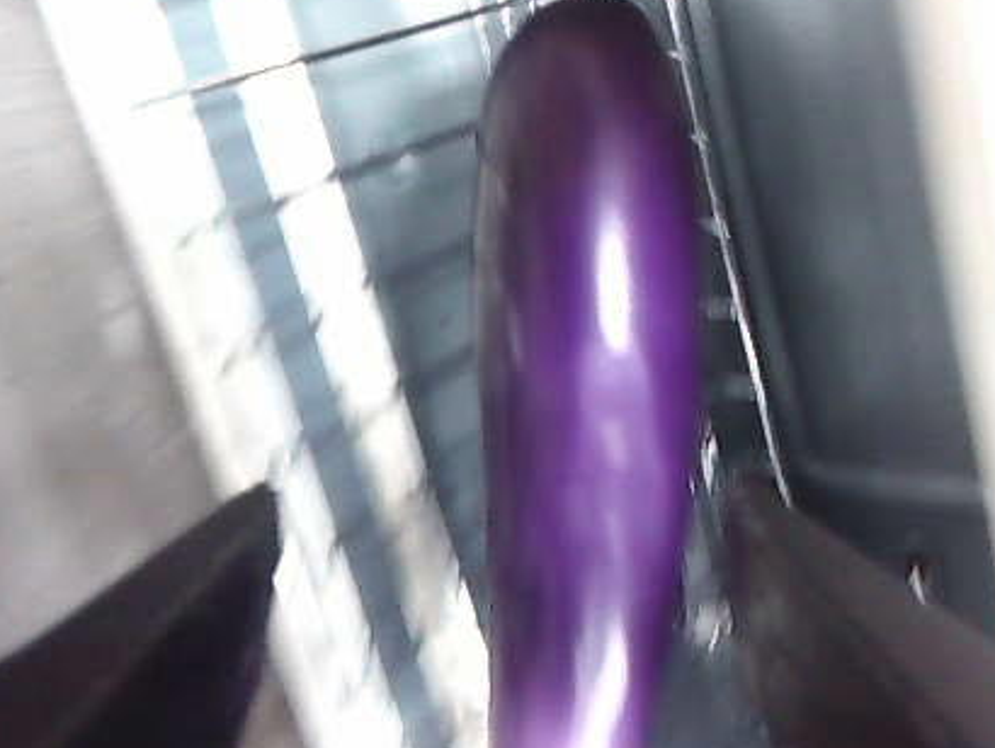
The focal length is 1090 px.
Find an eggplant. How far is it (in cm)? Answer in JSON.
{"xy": [588, 205], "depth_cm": 18.7}
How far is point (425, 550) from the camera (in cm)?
28.1
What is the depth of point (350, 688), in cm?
30.8
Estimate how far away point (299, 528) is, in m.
0.28
